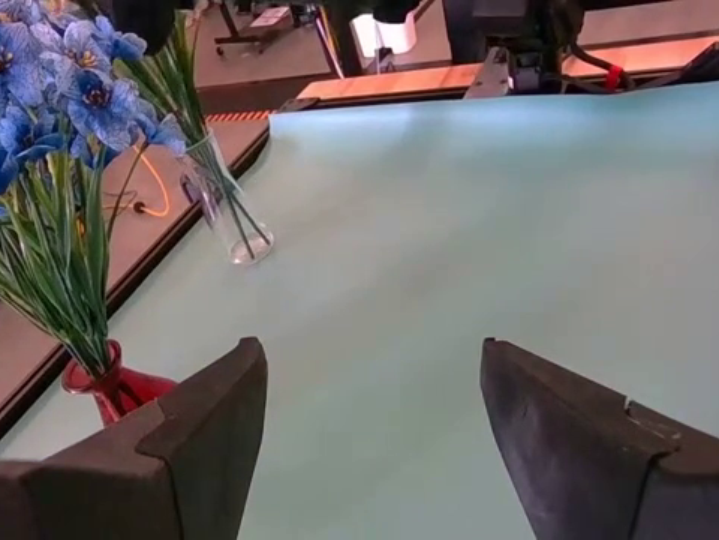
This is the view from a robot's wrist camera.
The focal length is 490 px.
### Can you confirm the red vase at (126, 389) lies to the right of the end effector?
Nope.

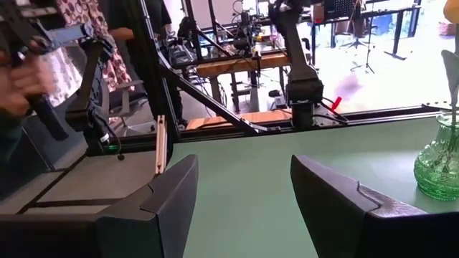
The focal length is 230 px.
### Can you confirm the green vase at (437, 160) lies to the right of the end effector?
Yep.

